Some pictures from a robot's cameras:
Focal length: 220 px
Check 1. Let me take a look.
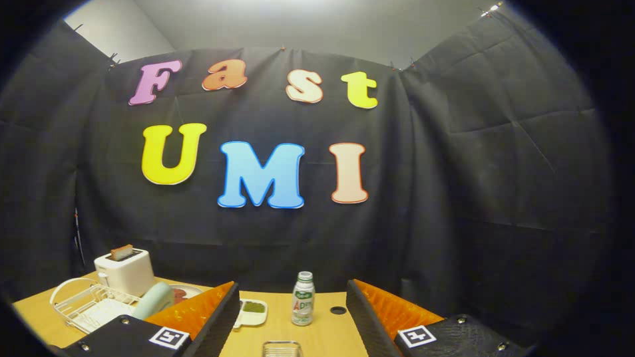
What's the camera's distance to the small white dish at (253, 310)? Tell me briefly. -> About 0.527 m.
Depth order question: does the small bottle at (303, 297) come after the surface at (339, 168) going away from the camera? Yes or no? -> No
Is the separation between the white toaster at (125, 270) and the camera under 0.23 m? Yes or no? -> No
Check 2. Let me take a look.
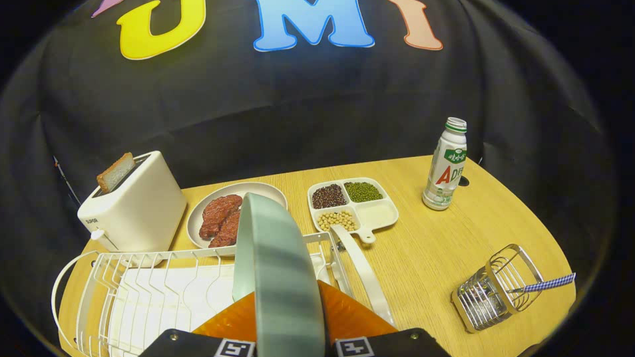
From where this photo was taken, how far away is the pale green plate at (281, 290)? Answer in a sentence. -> I'd say 0.077 m.
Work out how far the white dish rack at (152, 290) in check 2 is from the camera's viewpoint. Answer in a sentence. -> I'd estimate 0.222 m.
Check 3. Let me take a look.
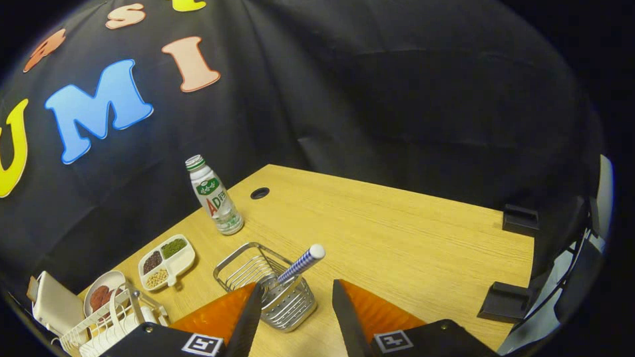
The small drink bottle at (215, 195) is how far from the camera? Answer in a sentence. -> It's roughly 0.392 m from the lens.
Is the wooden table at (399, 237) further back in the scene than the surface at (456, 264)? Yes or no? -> Yes
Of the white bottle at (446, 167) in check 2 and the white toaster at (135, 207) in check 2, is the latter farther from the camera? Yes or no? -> No
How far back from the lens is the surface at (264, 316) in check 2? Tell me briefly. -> Somewhere near 0.064 m.
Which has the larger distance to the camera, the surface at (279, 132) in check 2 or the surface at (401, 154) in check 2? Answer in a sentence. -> The farther one is the surface at (401, 154) in check 2.
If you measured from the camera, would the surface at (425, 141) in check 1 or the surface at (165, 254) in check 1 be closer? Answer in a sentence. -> The surface at (165, 254) in check 1 is in front.
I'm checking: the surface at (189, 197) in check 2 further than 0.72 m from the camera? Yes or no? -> No
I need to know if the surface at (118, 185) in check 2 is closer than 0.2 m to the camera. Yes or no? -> No
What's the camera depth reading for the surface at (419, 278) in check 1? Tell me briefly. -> Depth: 0.785 m.
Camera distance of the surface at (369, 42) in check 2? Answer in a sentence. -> The surface at (369, 42) in check 2 sits about 0.524 m away.
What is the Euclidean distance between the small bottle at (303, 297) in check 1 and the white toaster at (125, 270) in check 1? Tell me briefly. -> Around 0.545 m, point to point.
